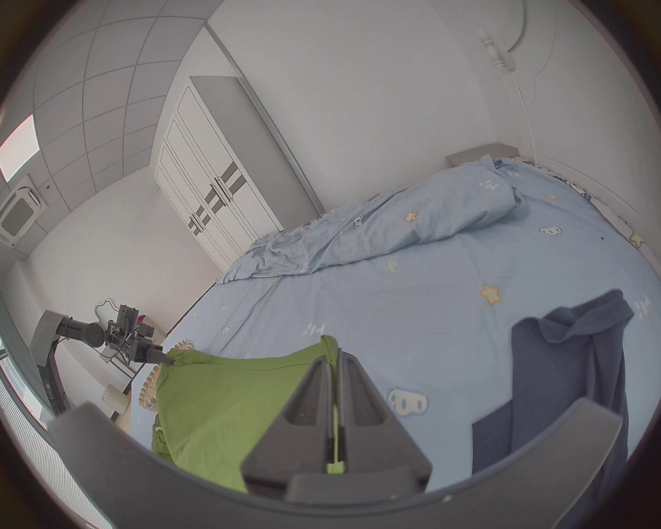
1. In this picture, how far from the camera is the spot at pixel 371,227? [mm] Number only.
504
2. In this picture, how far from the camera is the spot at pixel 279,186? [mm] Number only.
1355
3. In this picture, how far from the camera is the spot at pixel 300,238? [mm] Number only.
811
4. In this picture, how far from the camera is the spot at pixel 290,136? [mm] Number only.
1318
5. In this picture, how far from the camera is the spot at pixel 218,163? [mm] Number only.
1144
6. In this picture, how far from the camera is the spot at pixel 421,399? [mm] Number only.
168
